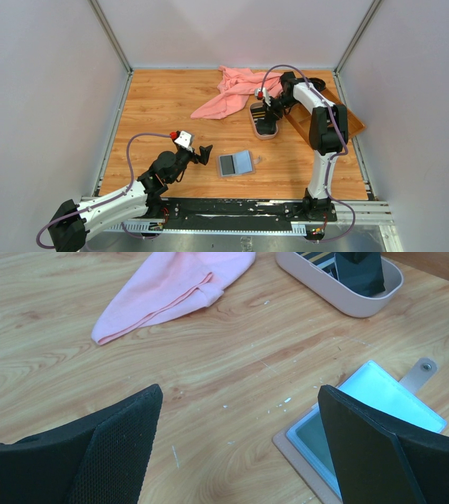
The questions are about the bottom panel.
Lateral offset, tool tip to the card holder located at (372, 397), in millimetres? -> Probably 140 mm right.
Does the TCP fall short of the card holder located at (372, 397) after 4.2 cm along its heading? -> yes
